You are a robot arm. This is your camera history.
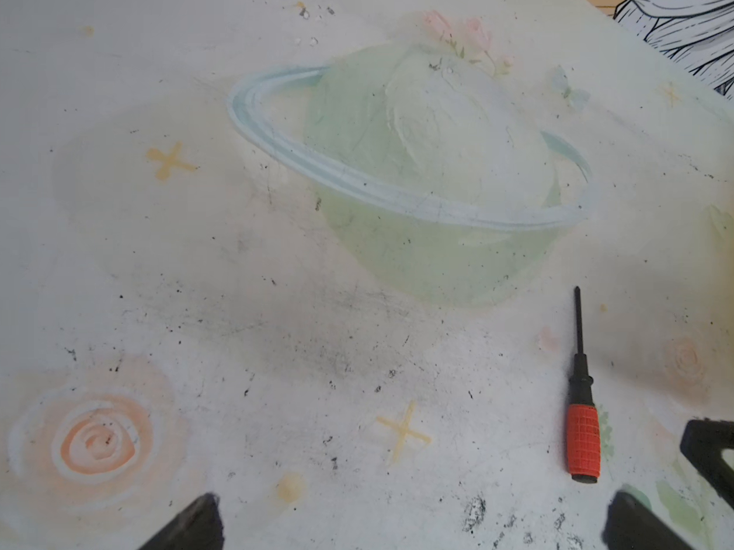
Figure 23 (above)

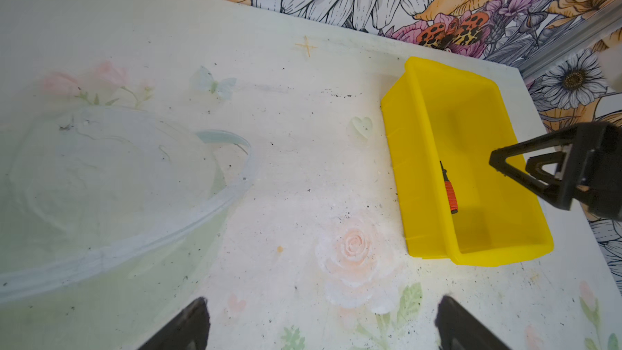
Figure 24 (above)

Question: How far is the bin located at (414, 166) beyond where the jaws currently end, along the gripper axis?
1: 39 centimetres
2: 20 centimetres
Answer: 2: 20 centimetres

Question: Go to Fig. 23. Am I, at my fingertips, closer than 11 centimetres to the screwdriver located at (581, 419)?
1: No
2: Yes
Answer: 1: No

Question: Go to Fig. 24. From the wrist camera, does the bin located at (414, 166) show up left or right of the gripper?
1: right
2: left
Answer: 1: right

